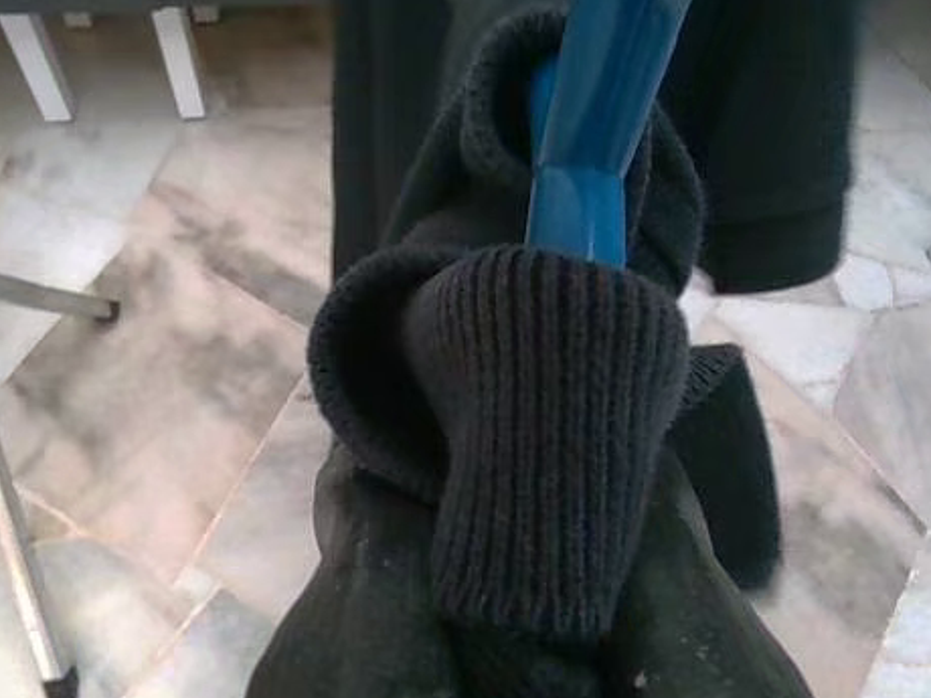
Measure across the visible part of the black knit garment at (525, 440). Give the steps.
Real span ≈ 2.7 cm
Opposite edges: (490, 624), (562, 255)
Apparent span = √((562 − 490)² + (624 − 255)²) = 376 px
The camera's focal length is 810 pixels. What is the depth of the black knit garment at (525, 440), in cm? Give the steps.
Distance = focal length × real span / apparent span = 810 × 2.7 / 376 = 5.8 cm
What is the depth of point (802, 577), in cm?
78.3
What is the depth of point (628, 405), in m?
0.06
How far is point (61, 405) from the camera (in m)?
0.86
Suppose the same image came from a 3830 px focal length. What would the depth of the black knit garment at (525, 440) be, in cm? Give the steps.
Distance = focal length × real span / apparent span = 3830 × 2.7 / 376 = 27.5 cm
